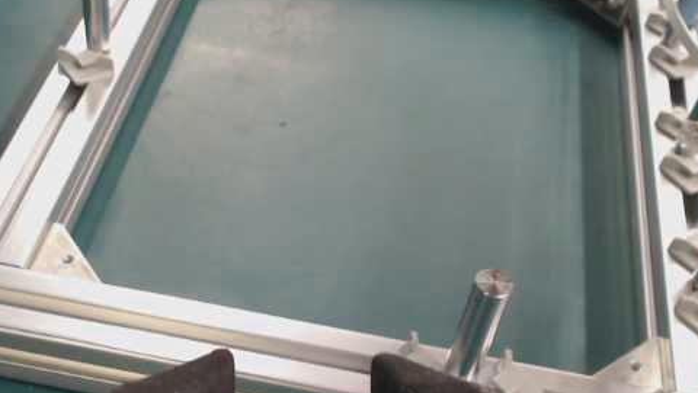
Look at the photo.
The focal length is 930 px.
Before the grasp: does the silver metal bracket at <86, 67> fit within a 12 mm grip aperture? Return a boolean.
false
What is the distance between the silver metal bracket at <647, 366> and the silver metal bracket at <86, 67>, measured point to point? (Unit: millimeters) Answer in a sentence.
They're about 272 mm apart.
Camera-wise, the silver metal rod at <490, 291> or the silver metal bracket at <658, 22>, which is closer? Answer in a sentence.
The silver metal rod is nearer.
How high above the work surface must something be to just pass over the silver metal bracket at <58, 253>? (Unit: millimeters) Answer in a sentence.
Its top is 22 mm up.
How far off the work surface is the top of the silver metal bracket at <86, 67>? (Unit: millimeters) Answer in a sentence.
It reaches 37 mm.
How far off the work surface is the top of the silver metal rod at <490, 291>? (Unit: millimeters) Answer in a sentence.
It reaches 81 mm.
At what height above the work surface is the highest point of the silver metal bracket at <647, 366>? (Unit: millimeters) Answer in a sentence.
It reaches 20 mm.
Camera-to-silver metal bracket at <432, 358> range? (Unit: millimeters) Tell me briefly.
About 338 mm.
